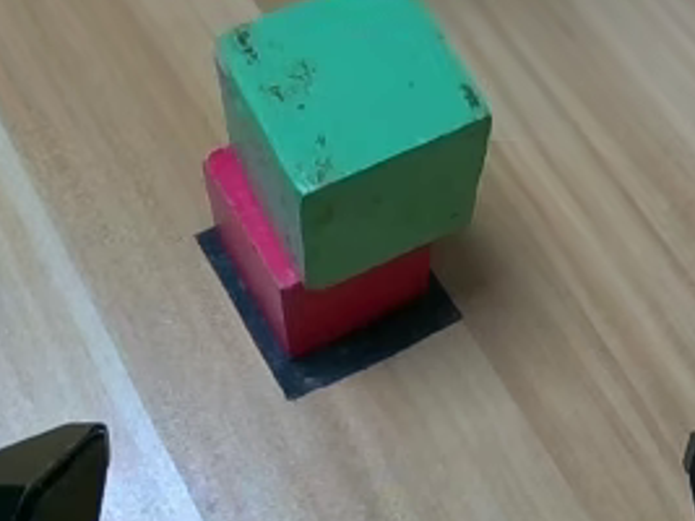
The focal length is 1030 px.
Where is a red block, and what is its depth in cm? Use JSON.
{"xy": [305, 316], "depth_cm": 23.6}
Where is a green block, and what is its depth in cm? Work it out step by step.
Pixel: (357, 121)
Endpoints: (305, 3), (413, 245)
Apparent size = sqrt((413 - 305)^2 + (245 - 3)^2) = 265 px
Actual size: about 5.3 cm
Depth = focal length * actual size / apparent size = 1030 * 5.3 / 265 = 20.6 cm
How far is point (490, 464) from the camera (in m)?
0.243
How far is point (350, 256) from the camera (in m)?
0.212
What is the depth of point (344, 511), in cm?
24.0
